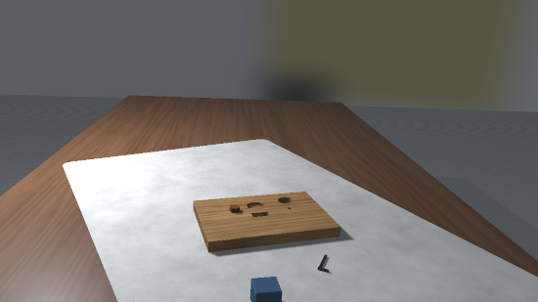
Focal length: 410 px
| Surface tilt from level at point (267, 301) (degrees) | 90° |
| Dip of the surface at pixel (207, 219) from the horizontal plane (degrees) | 0° |
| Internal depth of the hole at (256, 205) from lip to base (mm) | 5 millimetres |
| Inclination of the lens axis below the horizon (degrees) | 18° |
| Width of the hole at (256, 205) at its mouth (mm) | 26 millimetres |
